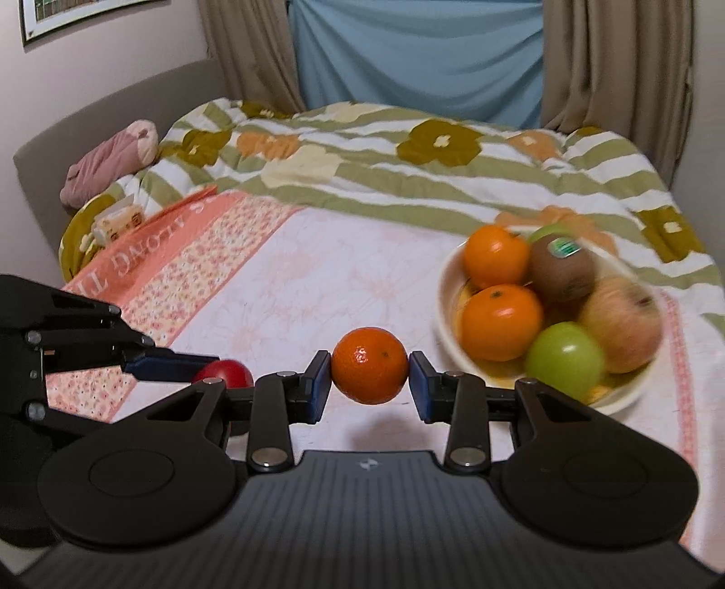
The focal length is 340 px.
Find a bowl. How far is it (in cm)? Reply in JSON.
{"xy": [617, 391], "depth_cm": 18.5}
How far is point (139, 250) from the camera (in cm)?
36.1
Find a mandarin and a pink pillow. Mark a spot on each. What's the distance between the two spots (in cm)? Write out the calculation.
Mandarin: pixel (368, 359), depth ≈ 13.2 cm
Pink pillow: pixel (132, 148), depth ≈ 84.9 cm
Offset across the image ≈ 89.5 cm
Depth offset = 84.9 - 13.2 = 71.7 cm
Distance = √(offset across the image² + depth offset²) = √(89.5² + 71.7²) = 114.7 cm
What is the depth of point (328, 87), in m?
1.480
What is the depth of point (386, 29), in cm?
119.9
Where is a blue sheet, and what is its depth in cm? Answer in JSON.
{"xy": [449, 58], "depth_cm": 119.9}
